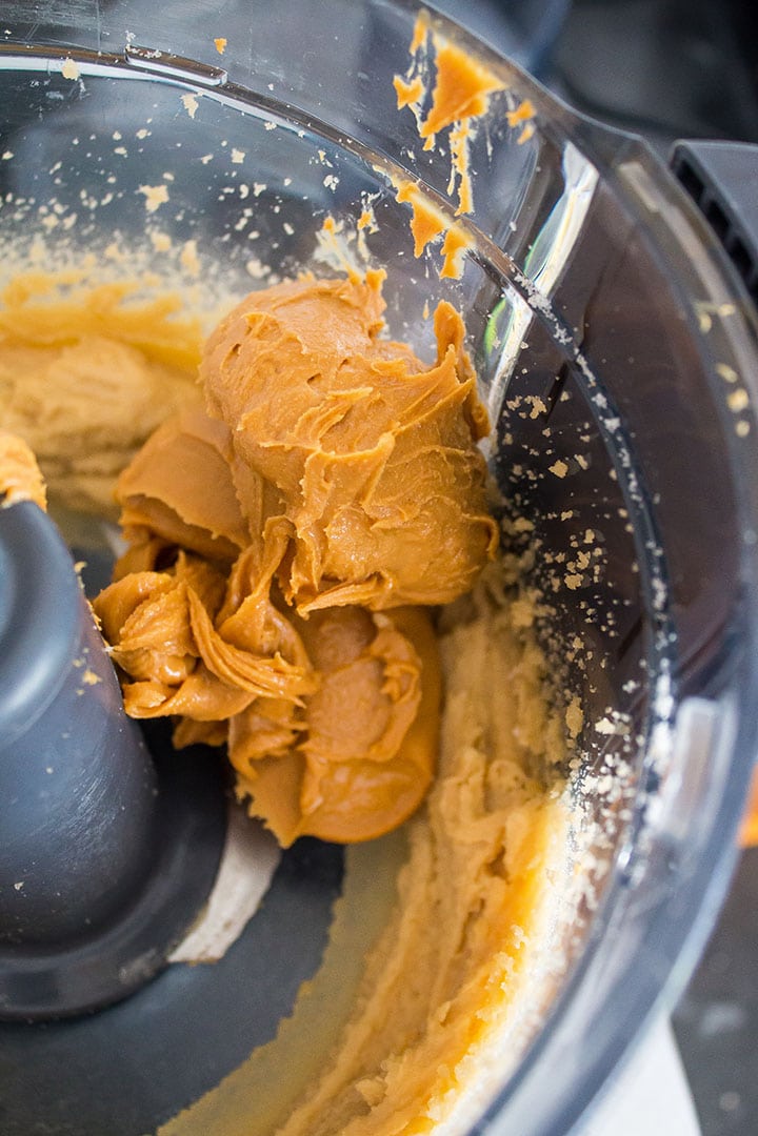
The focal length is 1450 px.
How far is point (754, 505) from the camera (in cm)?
21.1
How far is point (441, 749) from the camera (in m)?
0.274
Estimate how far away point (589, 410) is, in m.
0.245
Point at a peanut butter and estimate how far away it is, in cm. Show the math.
Pixel: (303, 555)
Opposite edges: (281, 842), (331, 283)
Apparent span = √((331 - 281)² + (842 - 283)²) = 561 px
Physical span ≈ 10.0 cm
Depth = focal length × physical span / apparent span = 1450 × 10.0 / 561 = 25.8 cm
